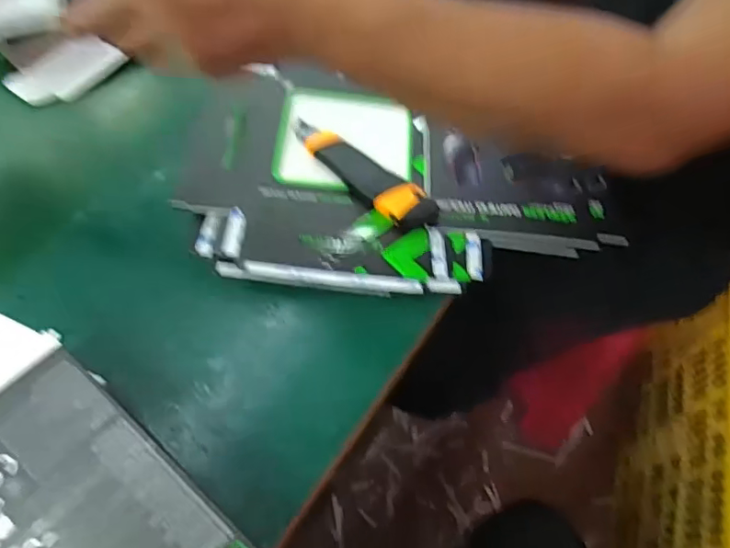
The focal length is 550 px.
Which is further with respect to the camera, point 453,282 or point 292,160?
point 292,160

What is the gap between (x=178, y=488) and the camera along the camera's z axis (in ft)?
0.999

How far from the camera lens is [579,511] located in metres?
1.077

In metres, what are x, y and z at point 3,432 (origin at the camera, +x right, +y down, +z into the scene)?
(-0.206, 0.090, 0.318)

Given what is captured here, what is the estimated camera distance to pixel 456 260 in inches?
18.76

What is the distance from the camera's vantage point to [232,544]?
29.0cm

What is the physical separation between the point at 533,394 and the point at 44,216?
35.00 inches

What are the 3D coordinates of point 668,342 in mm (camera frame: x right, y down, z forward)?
(615, 138, 1105)

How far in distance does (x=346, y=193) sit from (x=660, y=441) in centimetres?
83.0

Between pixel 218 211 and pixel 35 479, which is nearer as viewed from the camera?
pixel 35 479

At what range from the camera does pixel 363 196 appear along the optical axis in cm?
50.1

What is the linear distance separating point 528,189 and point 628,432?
809 millimetres

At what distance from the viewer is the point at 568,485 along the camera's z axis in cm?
110.8

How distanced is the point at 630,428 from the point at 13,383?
1114 millimetres

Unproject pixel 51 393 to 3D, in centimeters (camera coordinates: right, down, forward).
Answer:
(-18.3, 7.0, 32.7)

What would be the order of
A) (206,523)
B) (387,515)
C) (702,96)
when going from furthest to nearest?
(387,515) > (702,96) > (206,523)

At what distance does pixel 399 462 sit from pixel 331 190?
0.817 meters

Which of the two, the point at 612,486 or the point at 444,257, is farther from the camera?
the point at 612,486

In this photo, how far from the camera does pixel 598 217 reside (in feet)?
1.710

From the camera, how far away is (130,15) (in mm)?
342

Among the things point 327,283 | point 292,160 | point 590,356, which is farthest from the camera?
point 590,356

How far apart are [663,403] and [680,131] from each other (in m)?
0.822

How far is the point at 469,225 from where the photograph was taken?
496 mm
